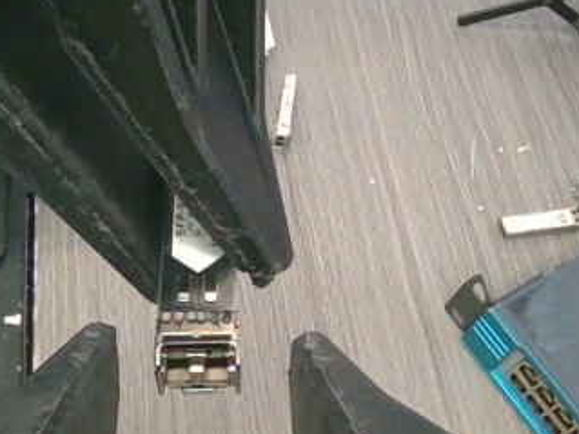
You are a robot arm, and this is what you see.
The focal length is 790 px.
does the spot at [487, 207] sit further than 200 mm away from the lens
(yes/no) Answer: yes
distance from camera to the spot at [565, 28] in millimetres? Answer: about 642 mm
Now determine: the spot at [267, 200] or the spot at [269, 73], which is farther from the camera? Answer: the spot at [269, 73]
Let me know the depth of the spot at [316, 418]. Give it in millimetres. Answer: about 107 mm
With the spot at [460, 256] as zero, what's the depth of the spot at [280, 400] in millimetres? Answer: about -76 mm
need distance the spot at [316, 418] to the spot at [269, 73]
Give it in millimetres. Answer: about 471 mm
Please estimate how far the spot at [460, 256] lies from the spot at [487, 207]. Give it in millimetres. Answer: about 46 mm
